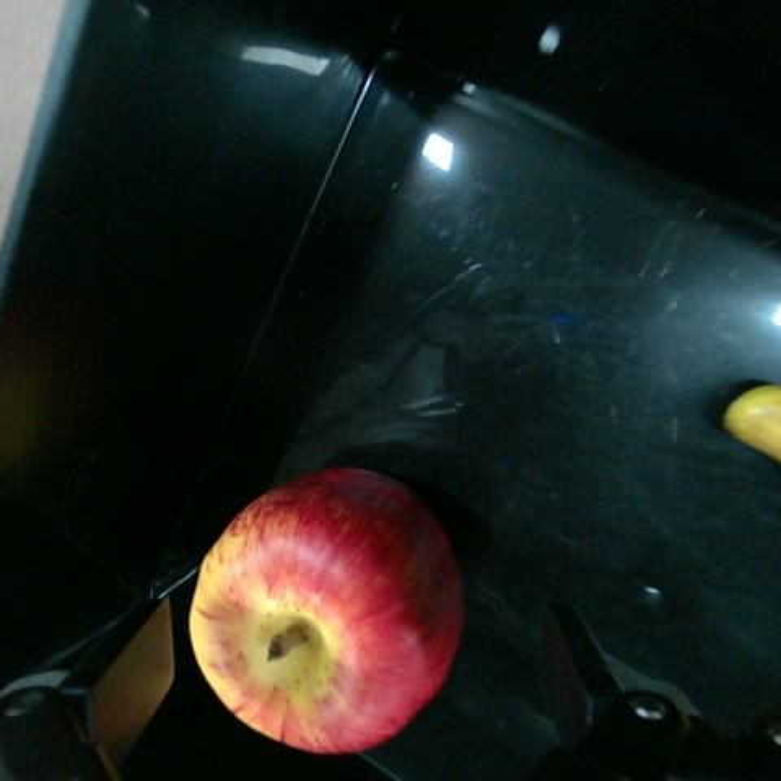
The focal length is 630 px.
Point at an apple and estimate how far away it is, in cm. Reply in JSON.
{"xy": [327, 610], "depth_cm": 14.8}
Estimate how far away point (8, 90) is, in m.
0.232
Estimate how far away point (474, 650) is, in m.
0.208
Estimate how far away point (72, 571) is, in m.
0.189
